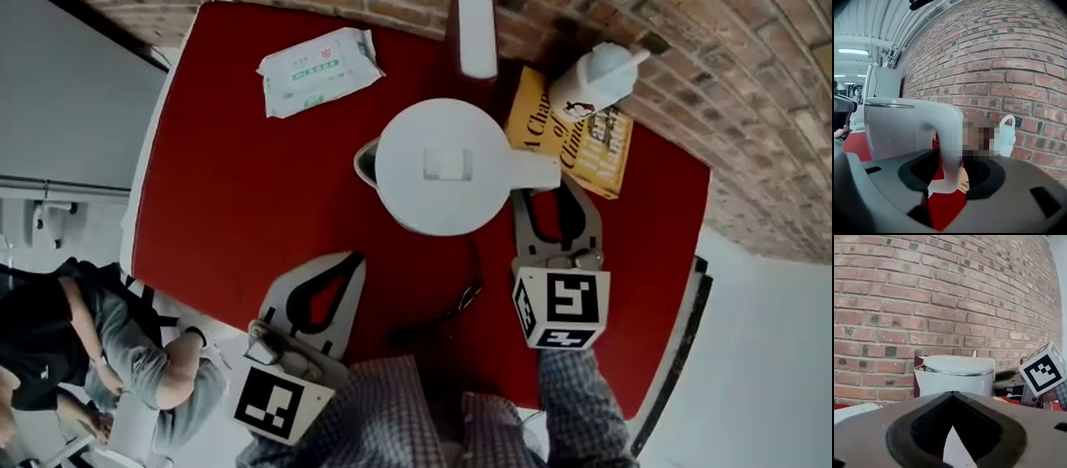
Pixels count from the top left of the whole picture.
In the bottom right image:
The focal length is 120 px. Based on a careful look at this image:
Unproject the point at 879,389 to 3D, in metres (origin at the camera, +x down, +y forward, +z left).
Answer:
(0.157, 0.420, 0.280)

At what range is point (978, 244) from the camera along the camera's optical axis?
500mm

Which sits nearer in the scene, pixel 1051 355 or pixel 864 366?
pixel 1051 355

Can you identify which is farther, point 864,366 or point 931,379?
point 864,366

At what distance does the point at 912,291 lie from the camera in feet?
1.367

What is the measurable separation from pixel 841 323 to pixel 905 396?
0.387m

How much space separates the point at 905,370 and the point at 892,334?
0.149 m

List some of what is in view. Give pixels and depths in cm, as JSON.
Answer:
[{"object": "kettle", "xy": [954, 377], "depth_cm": 16.5}]

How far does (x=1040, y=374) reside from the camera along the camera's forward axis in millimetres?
177

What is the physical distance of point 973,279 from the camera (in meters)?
0.516

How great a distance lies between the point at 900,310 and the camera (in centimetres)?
41.1

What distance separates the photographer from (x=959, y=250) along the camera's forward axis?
46.4cm

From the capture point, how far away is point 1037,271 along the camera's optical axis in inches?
30.06

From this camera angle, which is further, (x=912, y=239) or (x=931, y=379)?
(x=912, y=239)

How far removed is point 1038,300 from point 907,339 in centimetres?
104.0

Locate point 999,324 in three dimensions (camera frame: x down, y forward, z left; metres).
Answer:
(-0.147, 0.613, -0.273)

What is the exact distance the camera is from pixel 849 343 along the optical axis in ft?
1.160

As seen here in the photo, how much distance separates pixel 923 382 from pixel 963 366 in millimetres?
67
